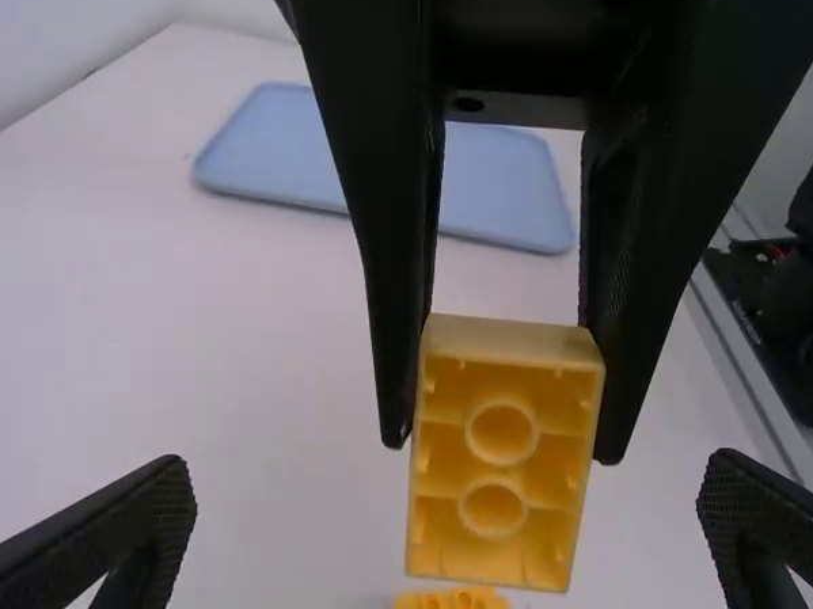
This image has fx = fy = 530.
Gripper pointing at the yellow plastic car base block at column 508, row 398 with under 5 centimeters of offset from its axis? -> yes
